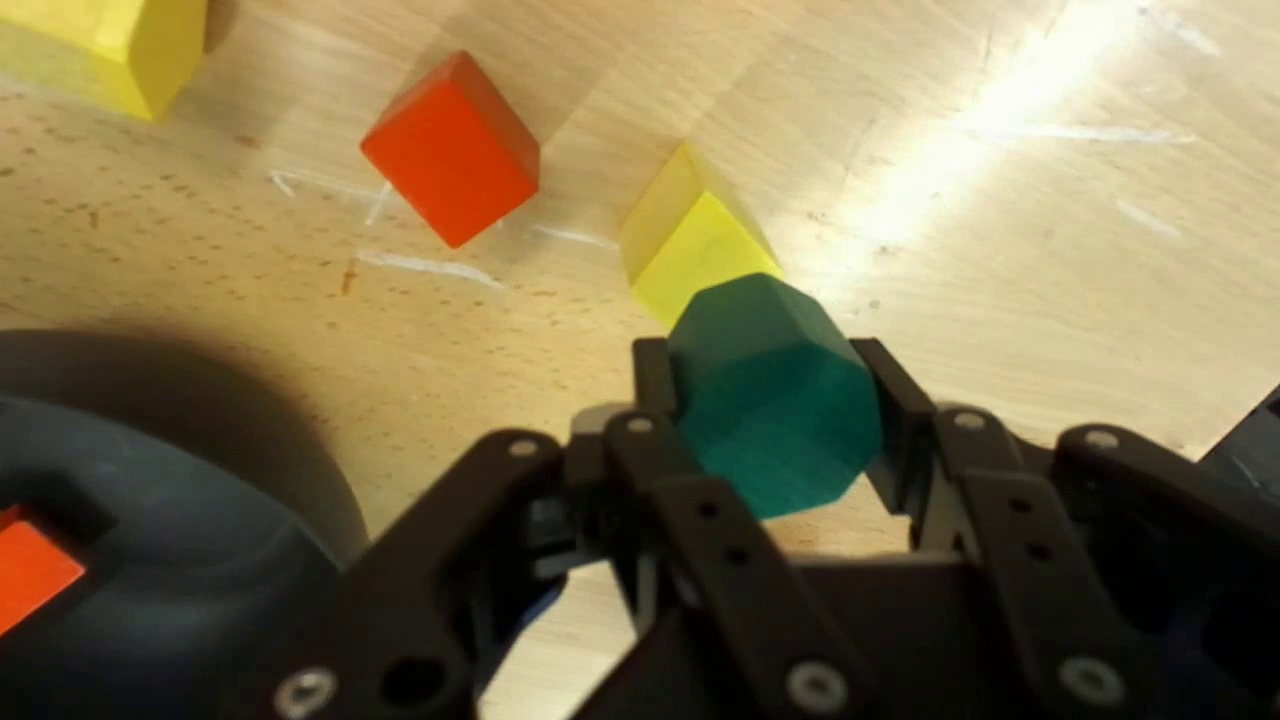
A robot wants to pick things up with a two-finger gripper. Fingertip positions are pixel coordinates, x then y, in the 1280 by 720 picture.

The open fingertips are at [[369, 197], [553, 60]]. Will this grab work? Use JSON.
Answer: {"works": true}

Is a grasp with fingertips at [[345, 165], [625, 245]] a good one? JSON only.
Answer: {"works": false, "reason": "slips"}

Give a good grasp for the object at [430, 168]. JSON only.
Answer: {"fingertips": [[389, 190], [539, 79]]}

